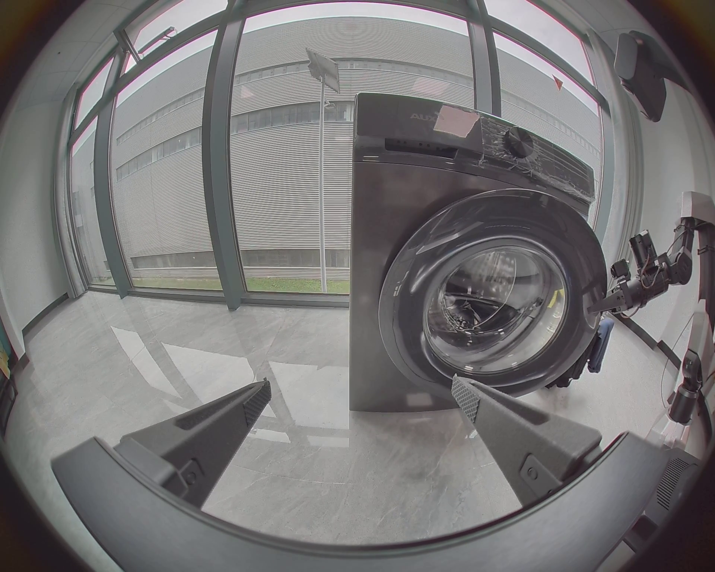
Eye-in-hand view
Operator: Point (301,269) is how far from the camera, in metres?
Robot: 1.168 metres.
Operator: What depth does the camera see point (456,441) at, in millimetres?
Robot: 477 millimetres.
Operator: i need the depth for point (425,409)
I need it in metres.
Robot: 0.571 metres.
